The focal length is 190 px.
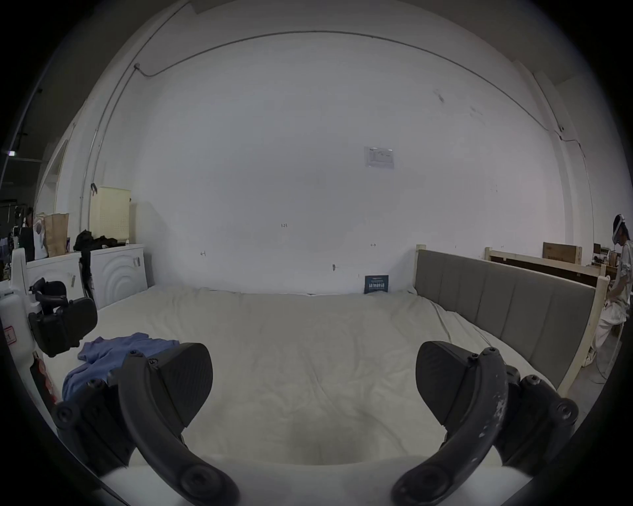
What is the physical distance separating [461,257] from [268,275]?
1169 mm

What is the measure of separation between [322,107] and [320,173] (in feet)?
1.876

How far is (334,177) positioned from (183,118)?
60.46 inches

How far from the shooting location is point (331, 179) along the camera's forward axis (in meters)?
1.211

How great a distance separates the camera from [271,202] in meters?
1.226

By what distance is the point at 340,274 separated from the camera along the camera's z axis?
4.173 ft

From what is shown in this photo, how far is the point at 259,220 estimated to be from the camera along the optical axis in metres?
1.237

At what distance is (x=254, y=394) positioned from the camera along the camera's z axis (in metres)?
0.372

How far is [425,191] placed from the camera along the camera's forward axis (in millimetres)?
1214

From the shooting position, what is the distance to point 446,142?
1.164 meters

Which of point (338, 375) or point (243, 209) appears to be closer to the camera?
point (338, 375)

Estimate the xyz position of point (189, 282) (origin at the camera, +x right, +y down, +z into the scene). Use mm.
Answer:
(-1021, 235, 1274)

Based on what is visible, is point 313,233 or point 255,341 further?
point 313,233

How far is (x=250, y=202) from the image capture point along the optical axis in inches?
48.23

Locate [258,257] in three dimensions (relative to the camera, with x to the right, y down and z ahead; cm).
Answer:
(-40.2, 2.9, 125.9)

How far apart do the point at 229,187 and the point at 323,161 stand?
698 mm

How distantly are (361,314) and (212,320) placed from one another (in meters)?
0.715

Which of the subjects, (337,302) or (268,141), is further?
(268,141)

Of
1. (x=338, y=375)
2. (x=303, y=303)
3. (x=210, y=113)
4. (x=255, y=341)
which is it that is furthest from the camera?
(x=210, y=113)

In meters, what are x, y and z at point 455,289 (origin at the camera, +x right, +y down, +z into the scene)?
(0.668, 0.174, 0.730)

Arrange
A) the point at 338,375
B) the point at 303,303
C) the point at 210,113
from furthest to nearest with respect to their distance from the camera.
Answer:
the point at 210,113 > the point at 303,303 > the point at 338,375

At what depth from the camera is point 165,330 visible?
1.864 ft

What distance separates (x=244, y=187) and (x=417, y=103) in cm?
163.5
